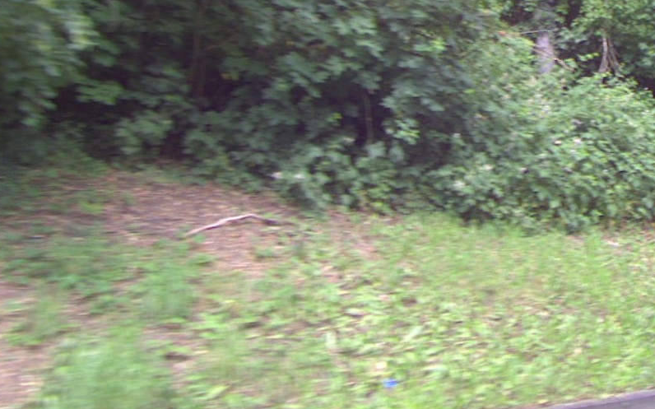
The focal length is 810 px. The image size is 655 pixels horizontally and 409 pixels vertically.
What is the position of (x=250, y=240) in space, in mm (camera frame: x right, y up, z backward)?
(-604, -282, -6778)

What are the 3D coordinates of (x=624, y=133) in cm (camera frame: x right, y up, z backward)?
(366, 84, -960)

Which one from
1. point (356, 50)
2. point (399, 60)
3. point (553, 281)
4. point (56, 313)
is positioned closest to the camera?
point (56, 313)

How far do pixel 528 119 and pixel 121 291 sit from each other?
4.75m

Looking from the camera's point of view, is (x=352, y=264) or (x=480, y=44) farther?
(x=480, y=44)

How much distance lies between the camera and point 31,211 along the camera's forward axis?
21.9 feet

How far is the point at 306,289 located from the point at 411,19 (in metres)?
3.57

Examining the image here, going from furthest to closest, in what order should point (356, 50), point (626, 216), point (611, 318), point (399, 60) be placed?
point (626, 216) → point (399, 60) → point (356, 50) → point (611, 318)

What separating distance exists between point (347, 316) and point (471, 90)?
163 inches

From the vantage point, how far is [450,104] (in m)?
8.21

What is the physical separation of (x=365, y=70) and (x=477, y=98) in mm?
1867

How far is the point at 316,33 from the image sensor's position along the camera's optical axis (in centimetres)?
810

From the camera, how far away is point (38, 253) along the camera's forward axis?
19.6 ft

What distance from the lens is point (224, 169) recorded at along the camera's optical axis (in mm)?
8071

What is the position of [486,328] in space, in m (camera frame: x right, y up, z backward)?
(1.22, -0.91, -6.10)

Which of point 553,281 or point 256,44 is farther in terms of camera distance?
point 256,44

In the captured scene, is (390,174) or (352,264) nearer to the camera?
(352,264)

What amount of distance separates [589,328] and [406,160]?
275cm

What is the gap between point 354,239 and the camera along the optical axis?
7.18 meters

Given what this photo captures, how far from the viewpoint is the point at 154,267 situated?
19.0 ft

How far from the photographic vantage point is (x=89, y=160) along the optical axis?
781 cm

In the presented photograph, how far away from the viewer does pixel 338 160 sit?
820cm

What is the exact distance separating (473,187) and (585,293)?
1644 mm
